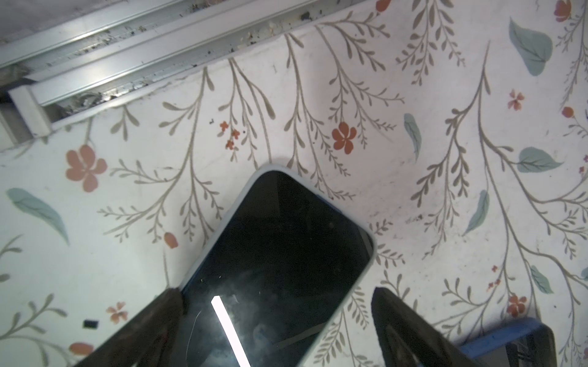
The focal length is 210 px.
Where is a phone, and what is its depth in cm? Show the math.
Pixel: (286, 256)
Endpoints: (203, 250), (323, 330)
Size in the image = √((323 - 203)² + (330 - 250)²) = 144 px
Actual size ≈ 7.3 cm
Depth = focal length · actual size / size in the image = 210 · 7.3 / 144 = 10.6 cm
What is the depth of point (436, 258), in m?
0.123
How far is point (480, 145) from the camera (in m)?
0.116
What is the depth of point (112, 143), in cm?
9.2
